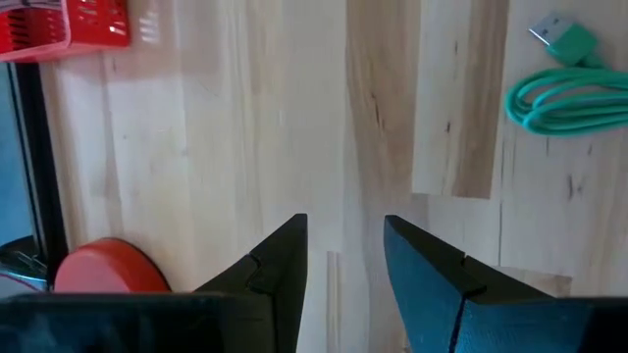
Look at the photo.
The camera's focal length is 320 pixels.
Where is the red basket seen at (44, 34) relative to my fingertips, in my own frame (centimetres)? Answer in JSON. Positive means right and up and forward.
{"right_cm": -26.7, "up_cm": 8.3, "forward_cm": 22.9}

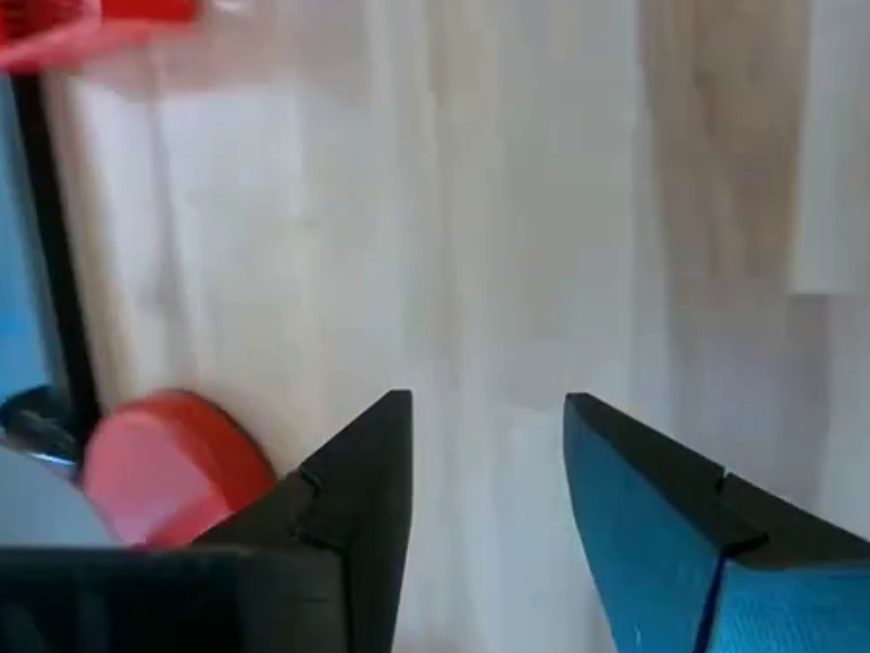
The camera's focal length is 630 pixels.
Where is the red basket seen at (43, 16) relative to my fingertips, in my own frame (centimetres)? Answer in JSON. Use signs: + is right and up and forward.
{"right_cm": -21.1, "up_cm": 9.5, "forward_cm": 26.0}

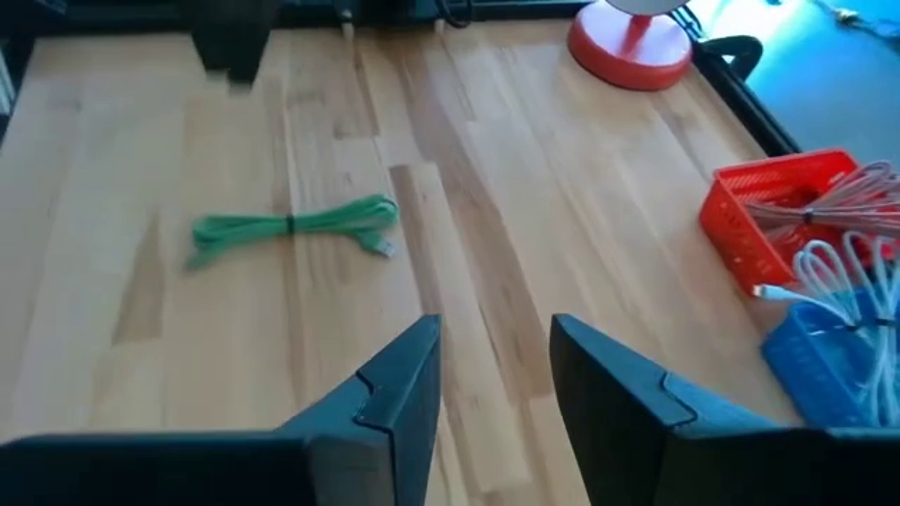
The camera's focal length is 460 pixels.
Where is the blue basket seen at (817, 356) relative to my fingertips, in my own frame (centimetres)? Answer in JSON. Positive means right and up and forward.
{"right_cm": 23.8, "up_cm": -12.1, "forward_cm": 17.4}

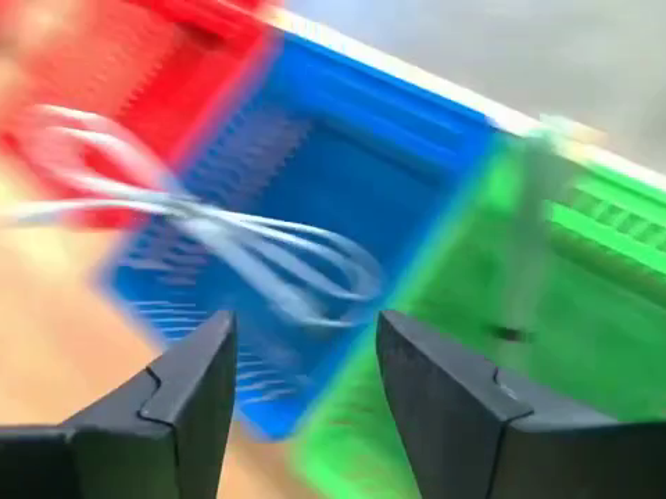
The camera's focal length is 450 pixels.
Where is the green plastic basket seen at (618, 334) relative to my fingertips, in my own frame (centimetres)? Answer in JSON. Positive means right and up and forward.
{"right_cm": 13.7, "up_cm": -4.4, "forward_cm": 7.0}

